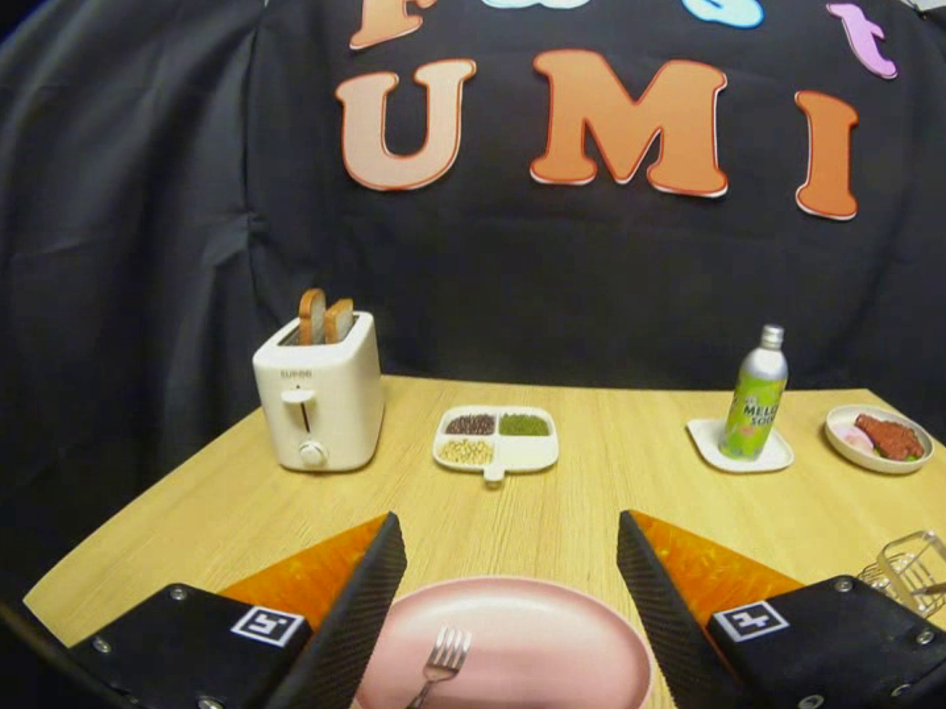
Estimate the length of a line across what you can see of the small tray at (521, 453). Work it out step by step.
Physical size ~ 16.0 cm
Edge pixels: (433, 442), (558, 449)
Apparent size = sqrt((558 - 433)**2 + (449 - 442)**2) = 125 px
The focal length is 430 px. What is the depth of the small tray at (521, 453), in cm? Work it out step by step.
Distance from the camera = focal length * physical size / apparent size = 430 * 16.0 / 125 = 55.0 cm
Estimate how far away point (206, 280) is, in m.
0.75
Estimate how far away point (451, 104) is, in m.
0.68
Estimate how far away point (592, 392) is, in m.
0.74
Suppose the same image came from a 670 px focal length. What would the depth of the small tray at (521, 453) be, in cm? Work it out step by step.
Distance from the camera = focal length * physical size / apparent size = 670 * 16.0 / 125 = 85.8 cm
